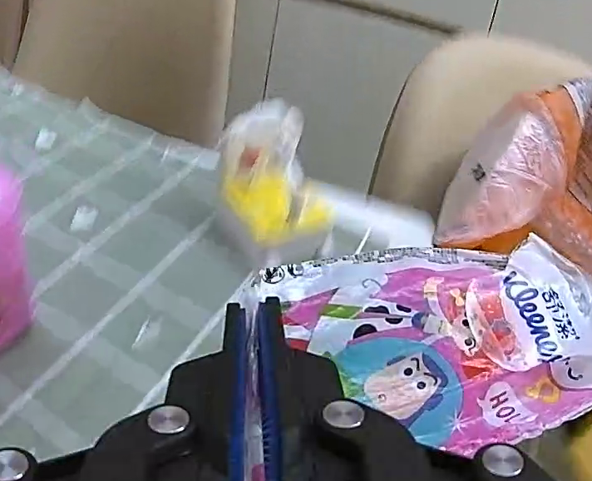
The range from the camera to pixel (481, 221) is 194 mm.
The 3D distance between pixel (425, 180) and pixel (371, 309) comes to 309 mm.
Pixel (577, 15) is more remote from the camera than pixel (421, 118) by 384 mm.
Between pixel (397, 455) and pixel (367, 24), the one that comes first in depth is pixel (397, 455).
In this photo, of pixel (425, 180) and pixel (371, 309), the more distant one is pixel (425, 180).
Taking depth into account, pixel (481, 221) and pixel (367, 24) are 829 mm apart.
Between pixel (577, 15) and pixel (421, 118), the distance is 659 mm.
